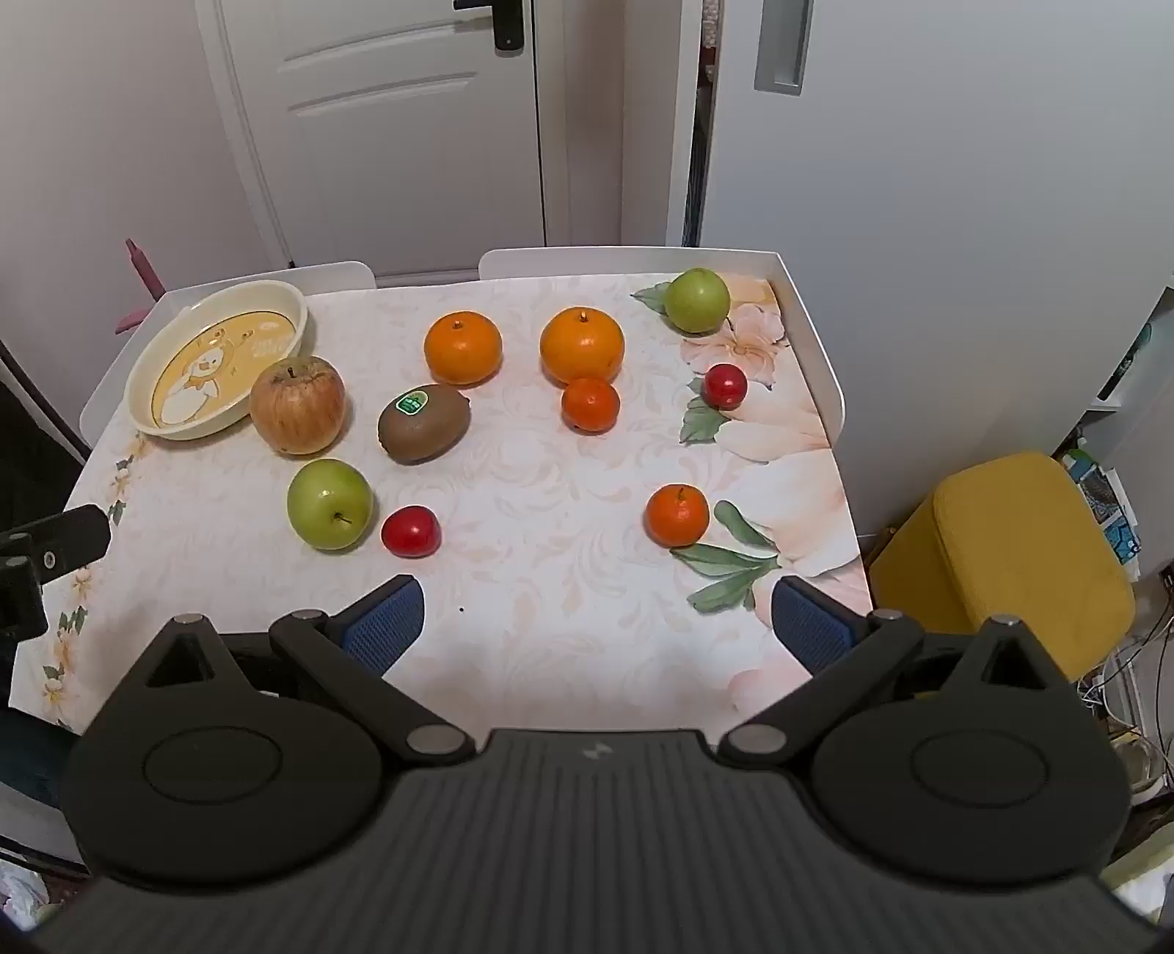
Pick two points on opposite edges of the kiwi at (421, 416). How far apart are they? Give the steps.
Actual size ≈ 4.7 cm
Edges: (407, 391), (442, 453)
Size in the image = sqrt((442 - 407)^2 + (453 - 391)^2) = 71 px
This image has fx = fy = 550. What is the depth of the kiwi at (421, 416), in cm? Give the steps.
Distance = focal length * actual size / size in the image = 550 * 4.7 / 71 = 36.4 cm
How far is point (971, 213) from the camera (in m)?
0.474
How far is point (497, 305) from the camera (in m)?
0.462
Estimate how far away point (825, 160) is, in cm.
44.7
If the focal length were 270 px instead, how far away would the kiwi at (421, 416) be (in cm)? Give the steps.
Distance = focal length * actual size / size in the image = 270 * 4.7 / 71 = 17.9 cm
